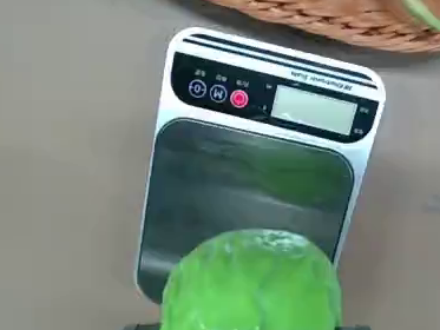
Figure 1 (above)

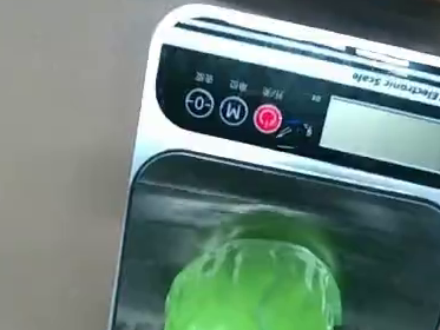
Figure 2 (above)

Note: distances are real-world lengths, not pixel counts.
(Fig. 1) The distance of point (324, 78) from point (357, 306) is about 0.181 metres.
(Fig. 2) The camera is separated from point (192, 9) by 0.192 metres.
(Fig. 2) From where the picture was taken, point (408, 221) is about 0.181 metres away.
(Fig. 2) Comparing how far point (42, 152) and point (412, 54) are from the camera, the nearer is point (412, 54).
